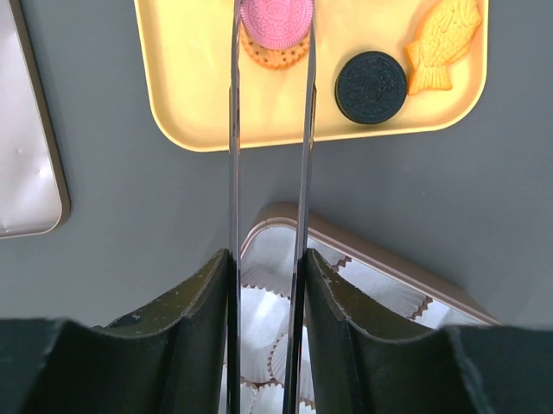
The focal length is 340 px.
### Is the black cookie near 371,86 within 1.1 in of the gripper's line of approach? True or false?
False

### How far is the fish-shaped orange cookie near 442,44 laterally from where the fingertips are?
4.2 in to the right

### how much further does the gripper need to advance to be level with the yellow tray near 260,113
4.8 in

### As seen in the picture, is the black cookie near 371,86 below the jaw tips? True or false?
False

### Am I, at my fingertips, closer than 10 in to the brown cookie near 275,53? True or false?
True

